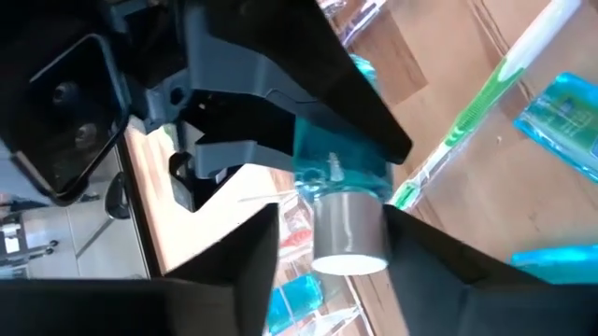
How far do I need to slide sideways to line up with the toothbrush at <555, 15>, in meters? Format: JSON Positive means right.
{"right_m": 0.126}
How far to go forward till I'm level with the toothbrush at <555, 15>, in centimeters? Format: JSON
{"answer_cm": 8.4}
